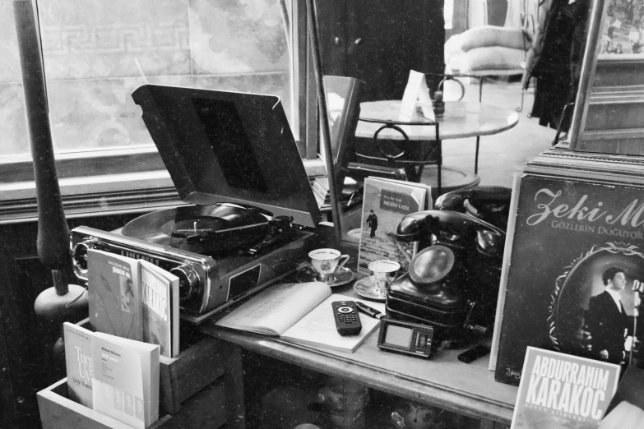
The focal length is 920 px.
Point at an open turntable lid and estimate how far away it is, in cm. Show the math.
Location: (229, 149)
Edges: (133, 93), (319, 213)
Span in the image = sqrt((319 - 133)**2 + (213 - 93)**2) = 221 px
Actual span ~ 44.1 cm
Depth = focal length * actual span / span in the image = 920 * 44.1 / 221 = 183.6 cm
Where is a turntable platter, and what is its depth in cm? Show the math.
Location: (201, 228)
Edges: (122, 230), (268, 227)
Span in the image = sqrt((268 - 122)**2 + (230 - 227)**2) = 146 px
Actual span ~ 28.3 cm
Depth = focal length * actual span / span in the image = 920 * 28.3 / 146 = 178.3 cm
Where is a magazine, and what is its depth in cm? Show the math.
Location: (298, 316)
Edges: (216, 321), (379, 323)
Span in the image = sqrt((379 - 216)**2 + (323 - 321)**2) = 163 px
Actual span ~ 28.7 cm
Depth = focal length * actual span / span in the image = 920 * 28.7 / 163 = 162.0 cm
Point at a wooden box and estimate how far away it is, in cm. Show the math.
Location: (93, 419)
Edges: (40, 411), (224, 411)
Span in the image = 224 - 40 = 184 px
Actual span ~ 32.5 cm
Depth = focal length * actual span / span in the image = 920 * 32.5 / 184 = 162.5 cm
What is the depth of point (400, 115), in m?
1.972
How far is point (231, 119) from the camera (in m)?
1.770
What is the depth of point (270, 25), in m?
2.276
